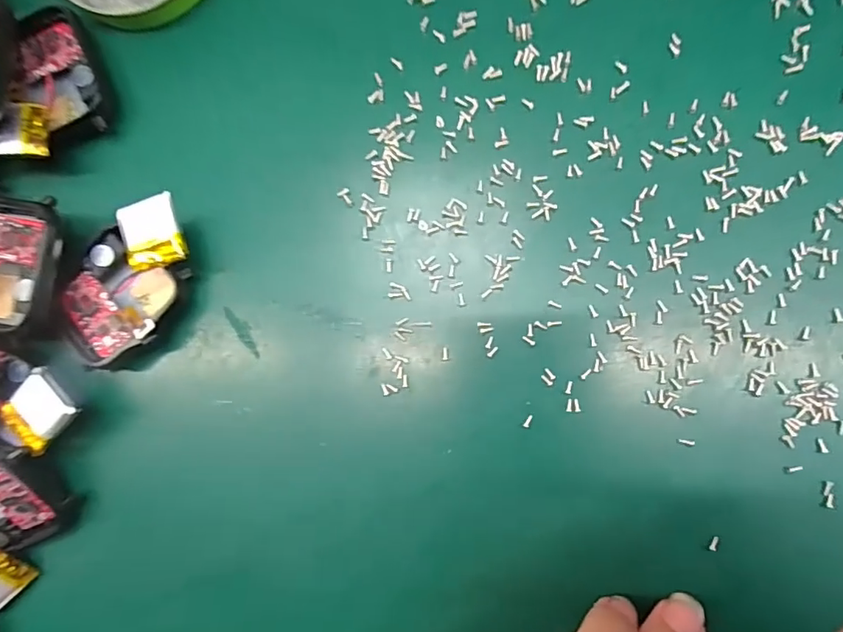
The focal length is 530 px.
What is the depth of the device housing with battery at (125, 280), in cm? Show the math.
Opposite edges: (173, 203), (77, 352)
Physical size ≈ 5.9 cm
Size in the image = √((173 − 77)² + (352 − 203)²) = 177 px
Distance from the camera = focal length × physical size / size in the image = 530 × 5.9 / 177 = 17.7 cm
